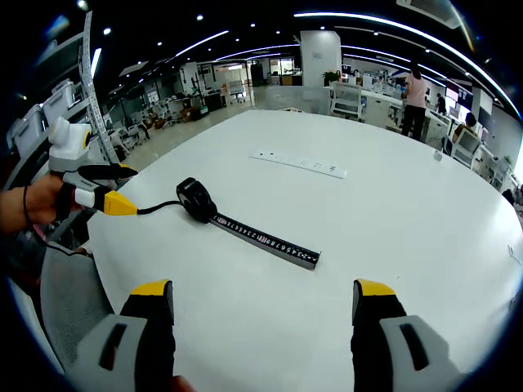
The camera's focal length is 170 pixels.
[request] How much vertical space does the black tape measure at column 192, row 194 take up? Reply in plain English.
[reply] I'd say 3.2 in.
